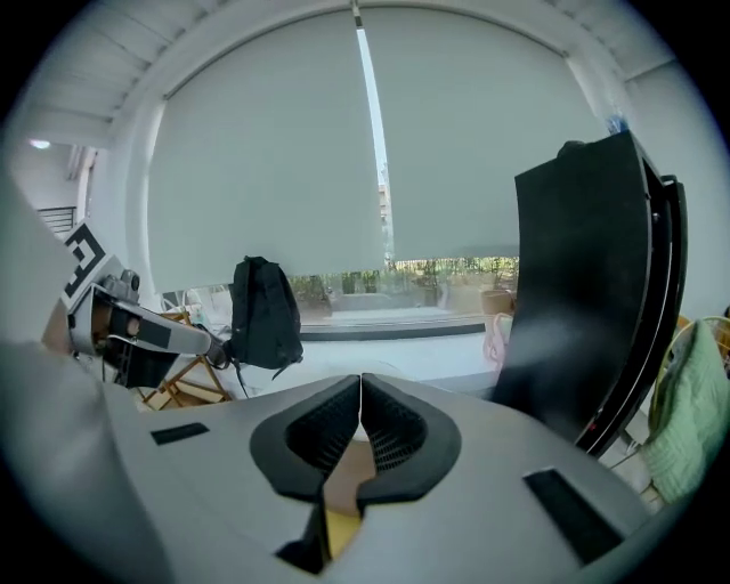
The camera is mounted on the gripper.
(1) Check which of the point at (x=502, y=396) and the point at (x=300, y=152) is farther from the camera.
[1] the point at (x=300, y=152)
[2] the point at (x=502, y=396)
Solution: 1
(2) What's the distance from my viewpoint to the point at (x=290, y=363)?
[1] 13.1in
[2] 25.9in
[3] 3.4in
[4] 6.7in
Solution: 2
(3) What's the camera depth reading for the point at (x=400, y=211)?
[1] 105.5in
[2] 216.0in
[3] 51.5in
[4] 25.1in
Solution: 4
